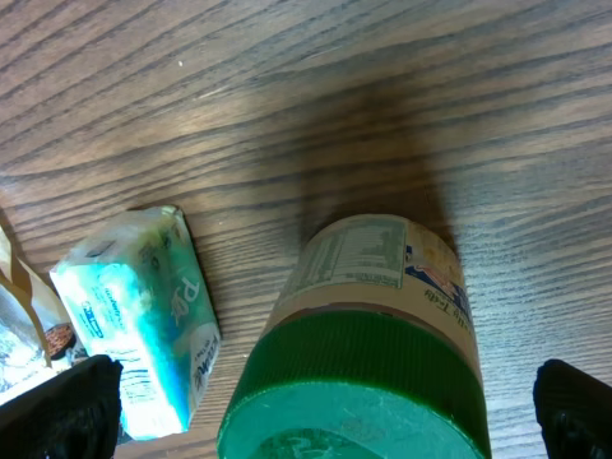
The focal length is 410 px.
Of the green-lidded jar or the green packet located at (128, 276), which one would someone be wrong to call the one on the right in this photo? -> The green packet.
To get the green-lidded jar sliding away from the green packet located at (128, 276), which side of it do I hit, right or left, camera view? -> Left.
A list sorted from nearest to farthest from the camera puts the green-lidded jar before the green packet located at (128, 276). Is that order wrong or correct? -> Correct.
